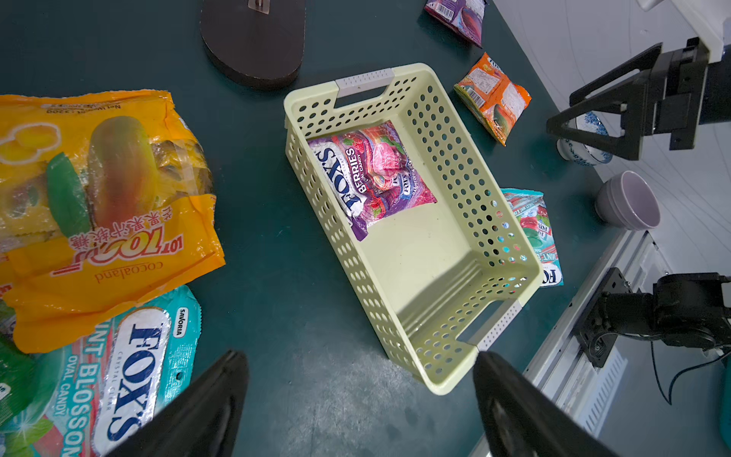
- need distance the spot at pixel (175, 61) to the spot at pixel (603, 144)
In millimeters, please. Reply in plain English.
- The spot at pixel (175, 61) and the spot at pixel (603, 144) are 442 millimetres apart.
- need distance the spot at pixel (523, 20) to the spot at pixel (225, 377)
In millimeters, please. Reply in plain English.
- The spot at pixel (523, 20) and the spot at pixel (225, 377) are 838 millimetres apart.
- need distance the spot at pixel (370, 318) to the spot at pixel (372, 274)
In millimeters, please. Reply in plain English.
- The spot at pixel (370, 318) and the spot at pixel (372, 274) are 86 millimetres apart.
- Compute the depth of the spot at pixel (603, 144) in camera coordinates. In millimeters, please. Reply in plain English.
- The estimated depth of the spot at pixel (603, 144) from the camera is 230 millimetres.
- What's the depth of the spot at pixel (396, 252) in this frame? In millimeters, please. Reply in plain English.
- The spot at pixel (396, 252) is at a depth of 329 millimetres.
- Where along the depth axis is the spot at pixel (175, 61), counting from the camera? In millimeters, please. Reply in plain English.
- By my estimate, the spot at pixel (175, 61) is 284 millimetres from the camera.
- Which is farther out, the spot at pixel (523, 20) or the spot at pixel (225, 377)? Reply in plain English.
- Between the spot at pixel (523, 20) and the spot at pixel (225, 377), the one lying at greater depth is the spot at pixel (523, 20).
